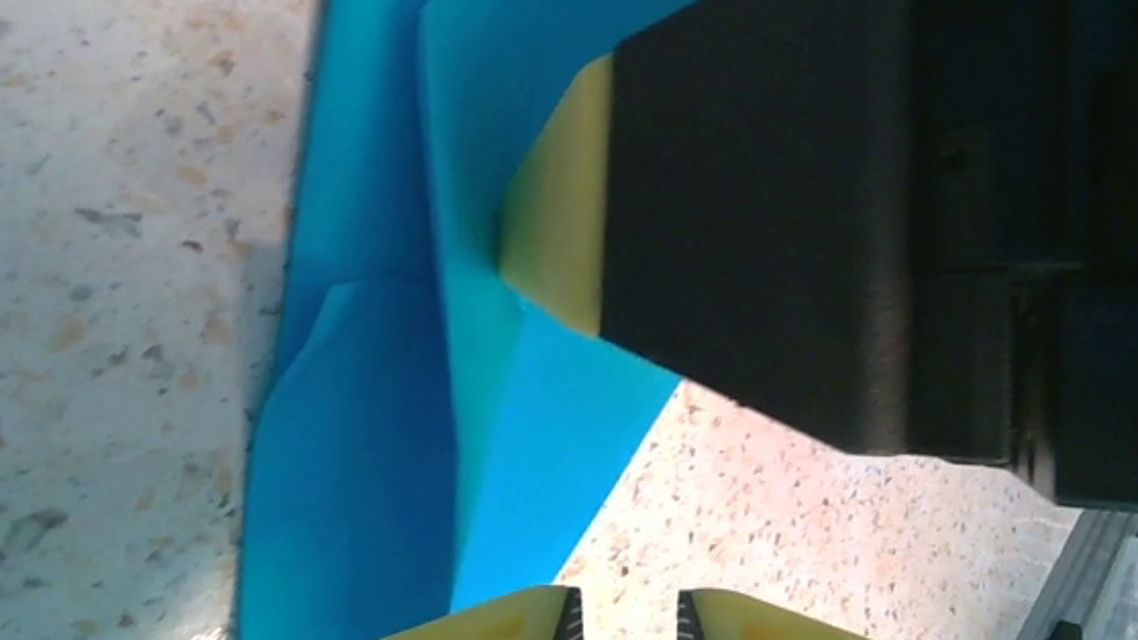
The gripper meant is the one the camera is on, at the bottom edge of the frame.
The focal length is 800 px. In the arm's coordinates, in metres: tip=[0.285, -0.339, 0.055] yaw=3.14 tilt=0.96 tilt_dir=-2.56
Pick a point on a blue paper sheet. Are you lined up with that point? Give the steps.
Blue paper sheet: pixel (445, 437)
Where the gripper would land if lowered vertically: (411, 554)
Gap right in the image ~ 0.006 m
Gap up in the image ~ 0.018 m
Image right, in the arm's axes = (cos(yaw), sin(yaw)) = (cos(3.14), sin(3.14)) = (-1.000, 0.002)
Image up, in the arm's axes = (-sin(yaw), cos(yaw)) = (-0.002, -1.000)
Move = gap right * image right + gap up * image up = 0.006 * (-1.000, 0.002) + 0.018 * (-0.002, -1.000) = (-0.006, -0.018) m
Target = tip + move = (0.285, -0.339) + (-0.006, -0.018) = (0.279, -0.357) m
Length of the move = sqrt((-0.006)**2 + (-0.018)**2) = 0.019 m
Lined up (within 0.02 m)? 0.019 < 0.02, so yes
